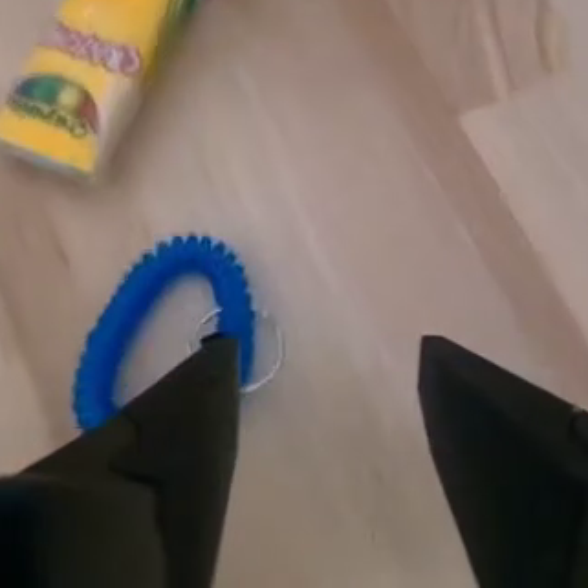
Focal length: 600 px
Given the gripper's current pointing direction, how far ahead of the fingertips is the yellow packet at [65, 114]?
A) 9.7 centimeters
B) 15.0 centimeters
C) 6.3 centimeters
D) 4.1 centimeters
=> C
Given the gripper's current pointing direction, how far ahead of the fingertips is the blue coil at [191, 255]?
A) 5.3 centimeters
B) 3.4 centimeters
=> A
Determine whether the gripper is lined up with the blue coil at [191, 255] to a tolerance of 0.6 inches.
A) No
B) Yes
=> A
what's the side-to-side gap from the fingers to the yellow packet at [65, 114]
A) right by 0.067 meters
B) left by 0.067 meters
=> B
